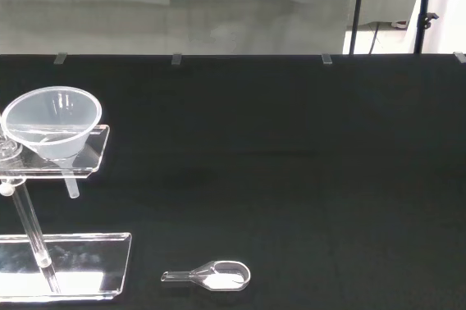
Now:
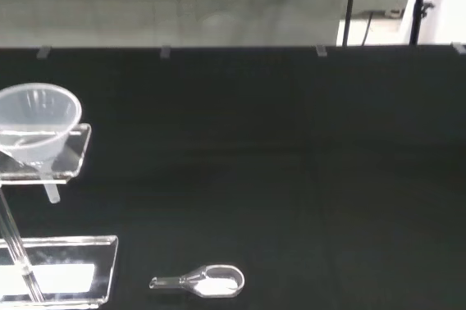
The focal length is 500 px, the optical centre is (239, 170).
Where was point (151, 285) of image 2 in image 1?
[162, 279]
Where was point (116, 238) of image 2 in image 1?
[129, 234]
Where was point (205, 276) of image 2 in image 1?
[214, 271]
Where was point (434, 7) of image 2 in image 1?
[437, 19]
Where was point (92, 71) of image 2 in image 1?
[106, 77]
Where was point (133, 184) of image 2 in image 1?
[145, 185]
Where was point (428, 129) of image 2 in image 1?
[429, 135]
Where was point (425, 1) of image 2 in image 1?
[428, 12]
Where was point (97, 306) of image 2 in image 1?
[111, 297]
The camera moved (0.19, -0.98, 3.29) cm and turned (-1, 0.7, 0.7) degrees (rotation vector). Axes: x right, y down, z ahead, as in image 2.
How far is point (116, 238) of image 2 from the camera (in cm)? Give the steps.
In image 1: (129, 234)
Lens distortion: small
Corrected for the turn = (129, 234) rotated by (1, -0.7, -0.7) degrees = (124, 227)
Disparity in y = 227 - 238 = -11 px
Pixels from centre = 227 - 170 = 57 px
Depth = (focal length * move down - pixels from centre * move ahead) / disparity = (500 * (-0.98) - 57 * 3.29) / (-11) = (-490 - 187.53) / (-11) = -677.53 / (-11) = 61.6 cm
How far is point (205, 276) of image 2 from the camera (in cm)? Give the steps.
In image 1: (214, 271)
Lens distortion: small
Corrected for the turn = (214, 271) rotated by (1, -0.7, -0.7) degrees = (209, 262)
Disparity in y = 262 - 276 = -14 px
Pixels from centre = 262 - 170 = 92 px
Depth = (focal length * move down - pixels from centre * move ahead) / disparity = (500 * (-0.98) - 92 * 3.29) / (-14) = (-490 - 302.68) / (-14) = -792.68 / (-14) = 56.6 cm
